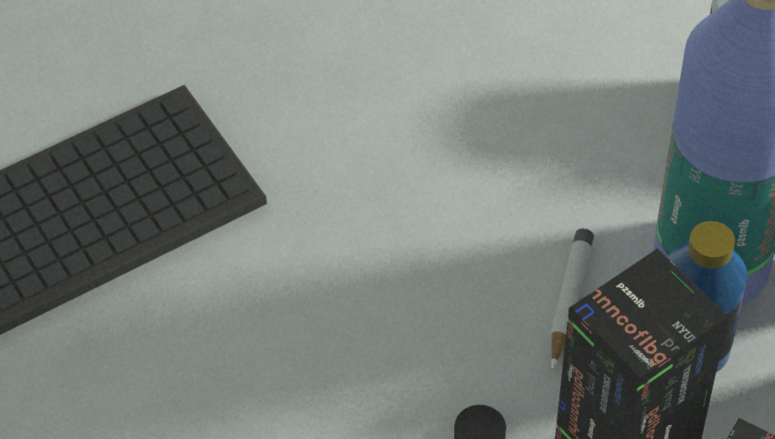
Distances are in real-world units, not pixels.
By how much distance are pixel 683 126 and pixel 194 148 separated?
402 millimetres

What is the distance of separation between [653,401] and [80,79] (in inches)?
23.70

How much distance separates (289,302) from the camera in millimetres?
1536

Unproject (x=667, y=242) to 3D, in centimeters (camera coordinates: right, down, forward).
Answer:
(20.1, 1.7, 150.0)

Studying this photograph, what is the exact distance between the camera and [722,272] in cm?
141.2

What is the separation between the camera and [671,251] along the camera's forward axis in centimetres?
150.1

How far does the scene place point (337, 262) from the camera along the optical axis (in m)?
1.56

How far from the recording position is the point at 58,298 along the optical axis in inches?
60.11

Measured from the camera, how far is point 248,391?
1.49 meters

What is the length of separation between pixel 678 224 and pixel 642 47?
9.93 inches

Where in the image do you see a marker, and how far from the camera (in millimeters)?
(570, 289), 1523 millimeters

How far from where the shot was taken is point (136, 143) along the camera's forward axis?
1604 millimetres

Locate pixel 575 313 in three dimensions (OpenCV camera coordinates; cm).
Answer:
(11.4, 5.7, 127.1)

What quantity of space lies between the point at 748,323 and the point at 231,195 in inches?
15.59

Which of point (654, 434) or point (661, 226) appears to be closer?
point (654, 434)

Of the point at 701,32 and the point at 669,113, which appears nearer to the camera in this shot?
the point at 701,32

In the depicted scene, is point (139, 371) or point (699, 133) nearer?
point (699, 133)

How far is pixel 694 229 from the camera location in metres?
1.41
